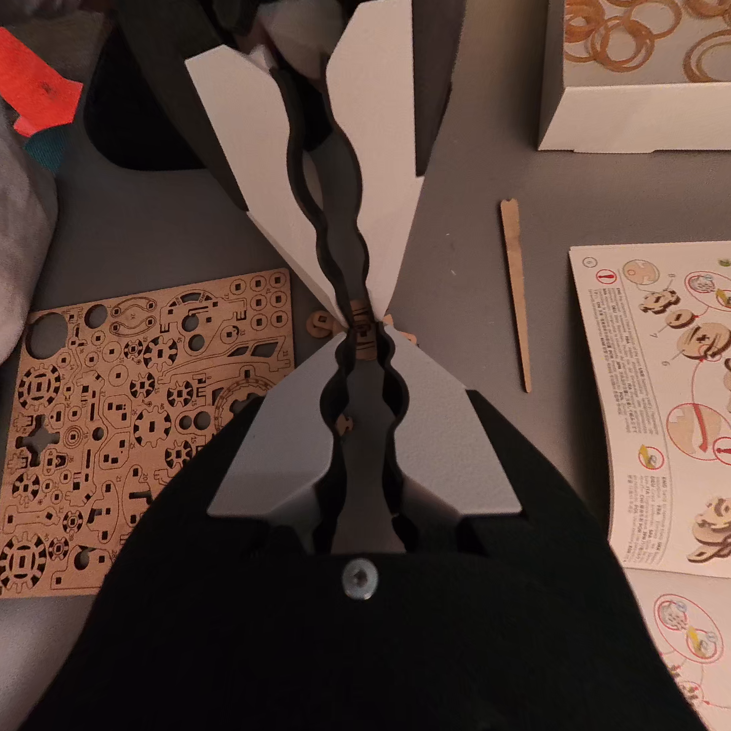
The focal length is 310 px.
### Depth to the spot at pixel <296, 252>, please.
0.121 m

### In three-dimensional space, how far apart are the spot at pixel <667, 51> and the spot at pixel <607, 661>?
0.285 m

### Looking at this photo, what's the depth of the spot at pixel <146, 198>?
0.208 m

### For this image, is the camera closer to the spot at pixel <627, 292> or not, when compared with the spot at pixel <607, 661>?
no

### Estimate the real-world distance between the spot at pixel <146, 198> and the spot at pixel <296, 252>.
0.165 m

